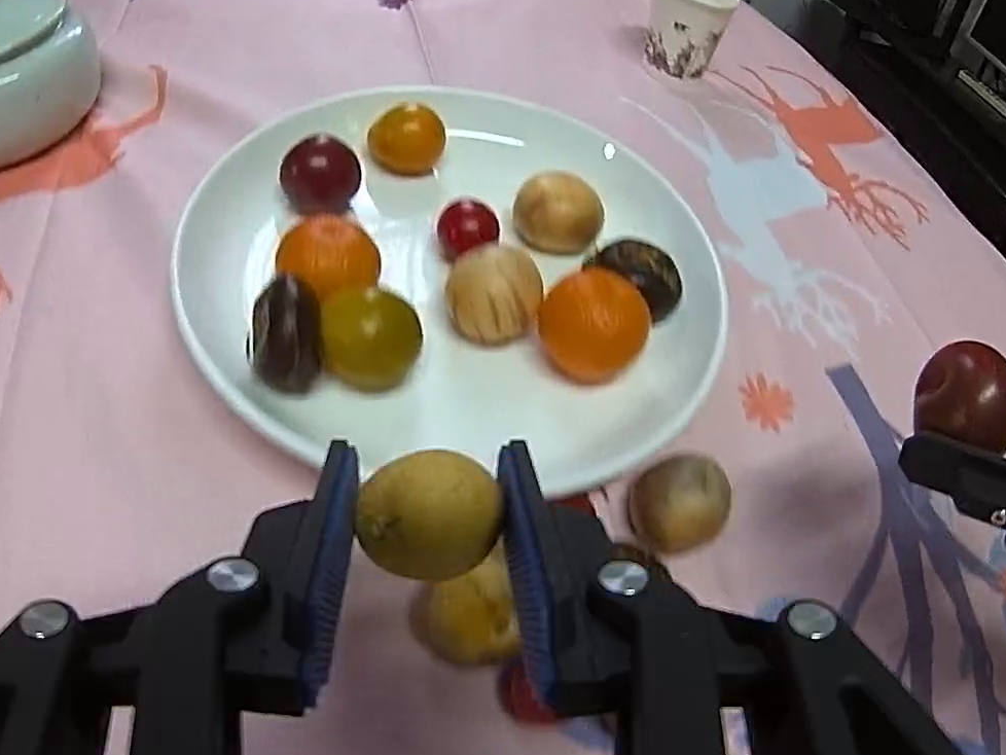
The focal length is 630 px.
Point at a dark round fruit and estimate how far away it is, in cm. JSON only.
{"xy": [319, 174], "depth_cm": 30.2}
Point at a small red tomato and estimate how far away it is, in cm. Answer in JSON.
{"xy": [467, 225], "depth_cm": 29.1}
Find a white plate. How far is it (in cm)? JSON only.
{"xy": [467, 397], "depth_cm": 25.8}
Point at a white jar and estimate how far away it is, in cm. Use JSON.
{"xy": [10, 77], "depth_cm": 30.2}
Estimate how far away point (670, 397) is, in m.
0.25
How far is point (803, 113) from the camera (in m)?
0.45
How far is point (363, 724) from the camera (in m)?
0.17
